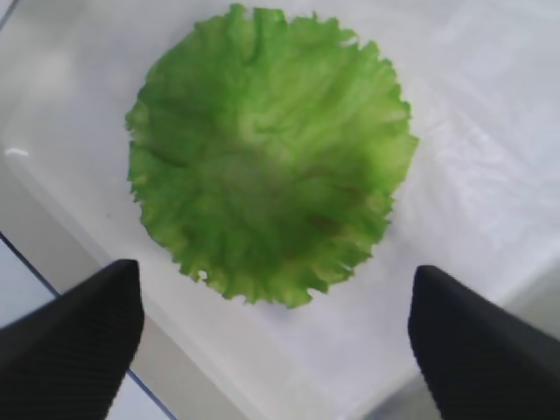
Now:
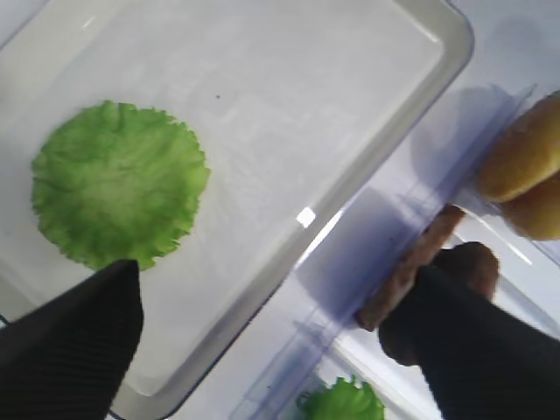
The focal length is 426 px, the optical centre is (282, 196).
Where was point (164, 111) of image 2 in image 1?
[334, 21]
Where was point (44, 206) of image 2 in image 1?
[147, 187]
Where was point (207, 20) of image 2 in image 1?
out of view
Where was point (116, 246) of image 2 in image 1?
[252, 262]
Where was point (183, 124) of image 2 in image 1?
[371, 47]
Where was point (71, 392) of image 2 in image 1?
on the gripper
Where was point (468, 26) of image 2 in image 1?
out of view
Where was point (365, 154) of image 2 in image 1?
out of view
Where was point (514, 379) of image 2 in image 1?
on the gripper
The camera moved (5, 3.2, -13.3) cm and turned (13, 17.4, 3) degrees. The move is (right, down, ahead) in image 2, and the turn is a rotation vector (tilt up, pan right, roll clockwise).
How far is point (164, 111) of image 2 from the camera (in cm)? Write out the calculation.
Same point in image 1: (334, 21)
Lens distortion: small
Corrected for the turn = (334, 21) rotated by (-13, -17.4, -3) degrees = (197, 126)
Disparity in x = 197 - 164 = 33 px
Pixels from centre = 197 - 282 = -85 px
Depth = (focal length * move right - pixels from centre * move ahead) / disparity = (426 * 5 - (-85) * (-13.3)) / 33 = (2130 - 1130.5) / 33 = 999.5 / 33 = 30.3 cm
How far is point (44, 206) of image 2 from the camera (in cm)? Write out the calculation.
Same point in image 1: (147, 187)
Lens distortion: small
Corrected for the turn = (147, 187) rotated by (-13, -17.4, -3) degrees = (-20, 305)
Disparity in y = 305 - 206 = 99 px
Pixels from centre = 305 - 196 = 109 px
Depth = (focal length * move down - pixels from centre * move ahead) / disparity = (426 * 3.2 - 109 * (-13.3)) / 99 = (1363.2 - (-1449.7)) / 99 = 2812.9 / 99 = 28.4 cm
